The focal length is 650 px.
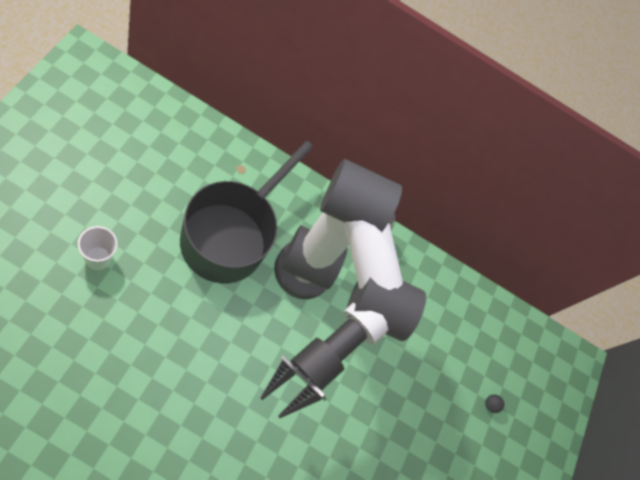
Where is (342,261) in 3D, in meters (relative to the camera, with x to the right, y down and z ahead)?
(0.047, 0.045, 1.381)

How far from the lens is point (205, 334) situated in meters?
1.376

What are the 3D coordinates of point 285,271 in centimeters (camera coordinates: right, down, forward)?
(-7.8, 7.1, 145.0)

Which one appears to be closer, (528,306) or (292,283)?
(292,283)

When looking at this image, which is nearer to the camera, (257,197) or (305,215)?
(257,197)

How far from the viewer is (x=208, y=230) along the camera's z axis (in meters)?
1.467

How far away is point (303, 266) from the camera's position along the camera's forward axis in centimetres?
137.5

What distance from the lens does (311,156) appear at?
2.017 m

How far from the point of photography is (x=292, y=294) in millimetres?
1457

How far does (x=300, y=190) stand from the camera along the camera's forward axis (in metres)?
1.584

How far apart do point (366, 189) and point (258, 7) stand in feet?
2.405

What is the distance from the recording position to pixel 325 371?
3.704 feet

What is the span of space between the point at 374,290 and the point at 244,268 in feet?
1.043

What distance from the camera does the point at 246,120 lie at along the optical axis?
202.2cm

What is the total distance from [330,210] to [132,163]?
1.866 ft

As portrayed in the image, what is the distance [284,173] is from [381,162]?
1.710 ft
